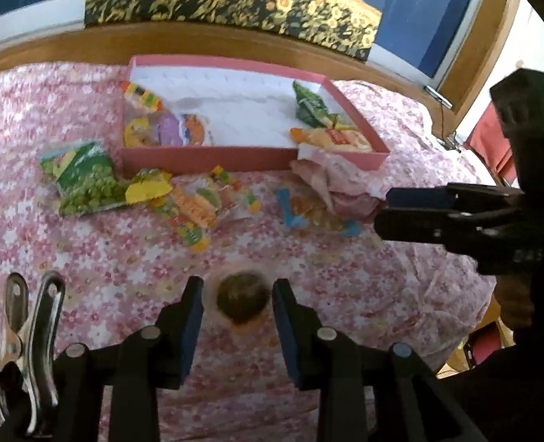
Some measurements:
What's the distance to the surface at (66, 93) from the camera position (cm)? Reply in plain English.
The range from the camera to the surface at (66, 93) is 19.0 cm.
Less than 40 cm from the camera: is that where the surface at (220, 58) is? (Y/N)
Y.
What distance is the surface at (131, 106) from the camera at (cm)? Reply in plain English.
The distance between the lens and the surface at (131, 106) is 17.4 cm.
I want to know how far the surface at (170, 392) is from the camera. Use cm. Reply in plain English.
From the viewpoint of this photo, the surface at (170, 392) is 9.8 cm away.
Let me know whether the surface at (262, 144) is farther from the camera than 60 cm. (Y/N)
N.
